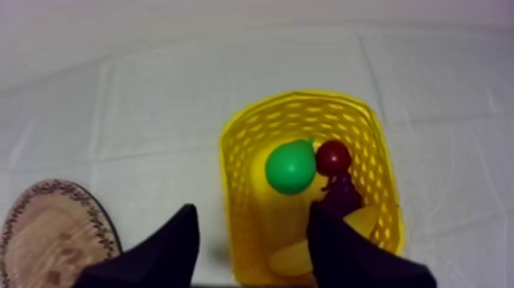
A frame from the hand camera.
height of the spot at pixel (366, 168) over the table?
4.5 cm
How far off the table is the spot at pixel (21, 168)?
0.0 cm
